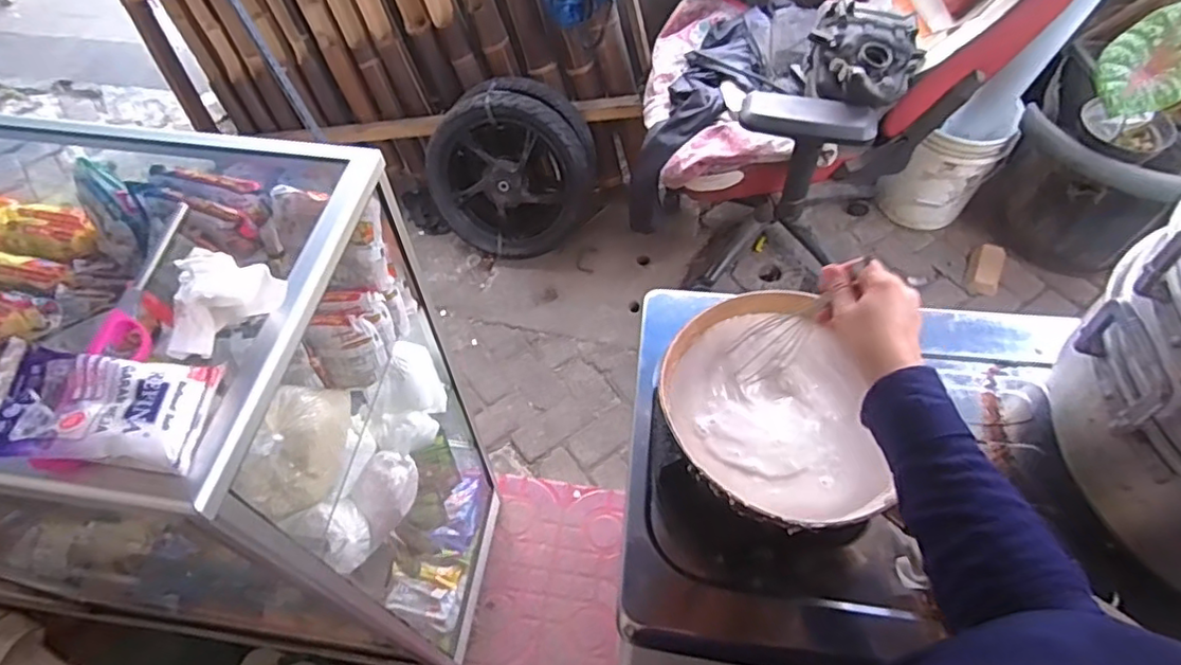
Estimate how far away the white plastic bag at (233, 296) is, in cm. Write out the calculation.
Edges: (173, 297), (285, 297)
Physical size ≈ 9.4 cm
Size in pixels = 285 − 173 = 112 px
Focal length ≈ 640 px
Depth = focal length × physical size ÷ size in pixels = 640 × 9.4 ÷ 112 = 53.7 cm
